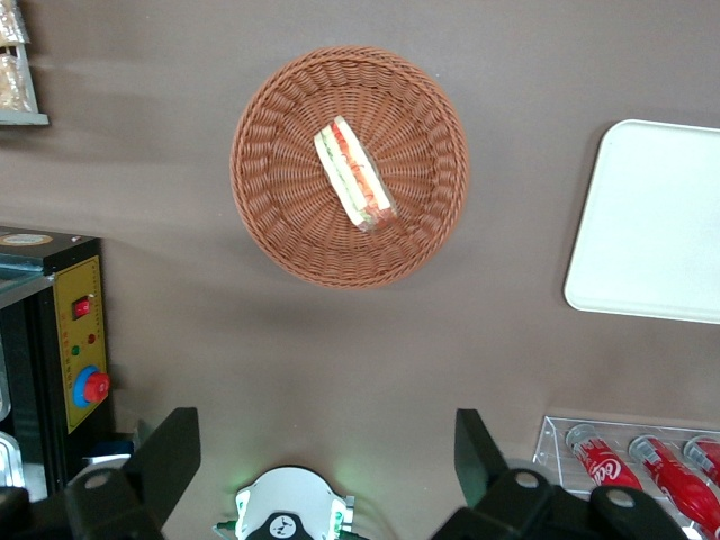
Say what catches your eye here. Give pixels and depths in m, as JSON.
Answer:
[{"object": "basket", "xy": [276, 225], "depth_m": 0.586}, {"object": "sandwich", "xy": [352, 177], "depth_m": 0.493}]

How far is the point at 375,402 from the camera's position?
69.7cm

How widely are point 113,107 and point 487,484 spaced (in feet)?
2.107

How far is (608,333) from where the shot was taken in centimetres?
65.6

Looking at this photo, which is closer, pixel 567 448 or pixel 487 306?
pixel 487 306

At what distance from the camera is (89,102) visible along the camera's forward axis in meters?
0.567

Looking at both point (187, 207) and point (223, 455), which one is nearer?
point (187, 207)

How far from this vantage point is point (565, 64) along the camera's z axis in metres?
0.547

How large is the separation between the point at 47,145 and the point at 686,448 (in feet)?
3.470

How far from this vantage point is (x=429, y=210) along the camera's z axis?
58.1cm

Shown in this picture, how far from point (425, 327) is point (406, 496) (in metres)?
0.319

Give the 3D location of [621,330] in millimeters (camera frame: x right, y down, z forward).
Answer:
(389, 82, 654)

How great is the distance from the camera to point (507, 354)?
669 mm

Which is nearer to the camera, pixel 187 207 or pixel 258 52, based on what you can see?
pixel 258 52

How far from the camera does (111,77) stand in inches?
21.93

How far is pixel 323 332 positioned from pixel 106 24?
491 millimetres

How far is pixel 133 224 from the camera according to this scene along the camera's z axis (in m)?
0.615

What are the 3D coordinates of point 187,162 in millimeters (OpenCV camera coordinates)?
(-238, -153, 588)
